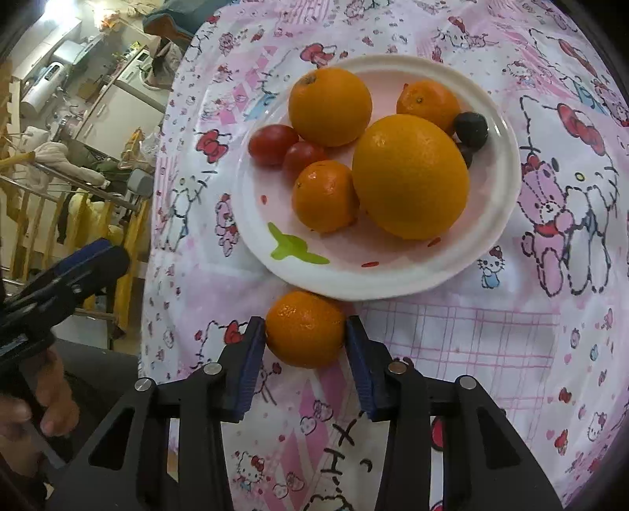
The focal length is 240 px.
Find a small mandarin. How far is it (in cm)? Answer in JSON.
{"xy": [306, 329], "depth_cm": 10.8}
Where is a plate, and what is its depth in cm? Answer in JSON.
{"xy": [495, 219], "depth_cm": 8.9}
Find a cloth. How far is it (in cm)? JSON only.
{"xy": [451, 346], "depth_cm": 10.0}
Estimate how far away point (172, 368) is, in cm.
18.1
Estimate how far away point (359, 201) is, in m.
0.13
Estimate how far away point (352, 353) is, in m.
0.10
